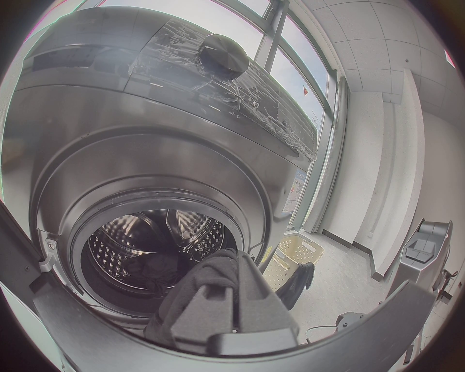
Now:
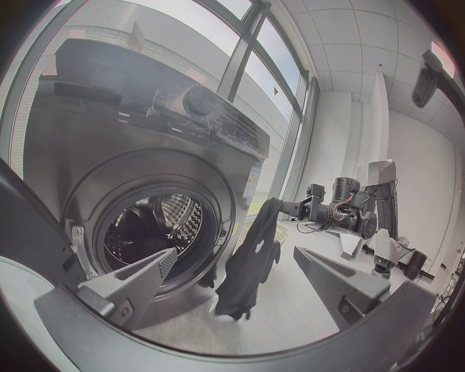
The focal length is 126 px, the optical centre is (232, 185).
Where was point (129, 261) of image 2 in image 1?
[129, 278]
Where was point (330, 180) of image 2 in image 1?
[365, 187]
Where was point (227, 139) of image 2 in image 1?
[267, 123]
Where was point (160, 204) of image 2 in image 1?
[175, 213]
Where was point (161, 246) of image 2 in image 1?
[170, 266]
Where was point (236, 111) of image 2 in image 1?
[278, 86]
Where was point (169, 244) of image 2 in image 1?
[180, 261]
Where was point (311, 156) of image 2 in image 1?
[345, 163]
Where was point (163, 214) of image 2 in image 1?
[179, 224]
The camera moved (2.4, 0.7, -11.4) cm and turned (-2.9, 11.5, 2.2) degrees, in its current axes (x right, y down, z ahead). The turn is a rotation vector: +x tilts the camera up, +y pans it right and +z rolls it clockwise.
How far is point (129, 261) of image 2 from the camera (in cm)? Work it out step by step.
Match in image 1: (129, 278)
Lens distortion: too large to triangulate
Estimated depth: about 27.5 cm
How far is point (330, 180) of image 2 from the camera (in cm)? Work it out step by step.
Match in image 1: (365, 187)
Lens distortion: too large to triangulate
Estimated depth: about 188.1 cm
